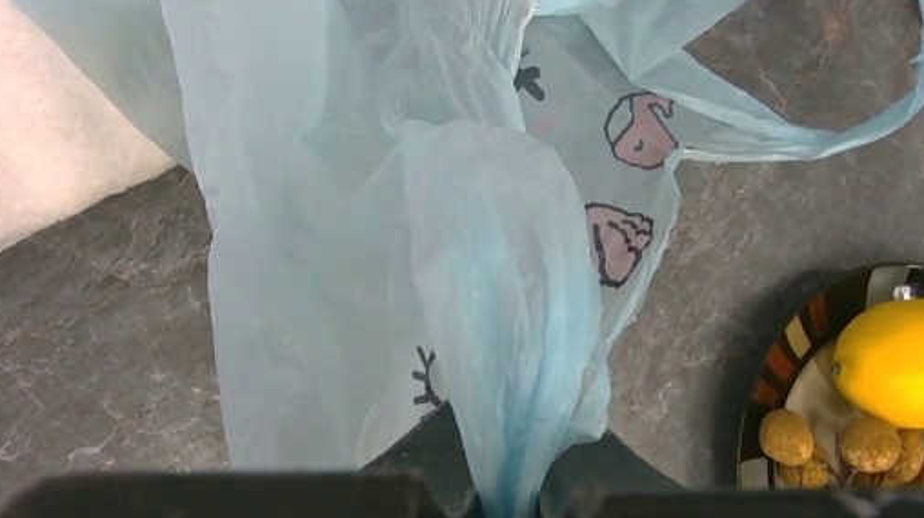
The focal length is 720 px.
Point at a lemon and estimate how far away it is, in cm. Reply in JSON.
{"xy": [917, 362], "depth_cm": 34.5}
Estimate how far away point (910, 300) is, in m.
0.366
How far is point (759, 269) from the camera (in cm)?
39.7
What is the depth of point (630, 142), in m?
0.350
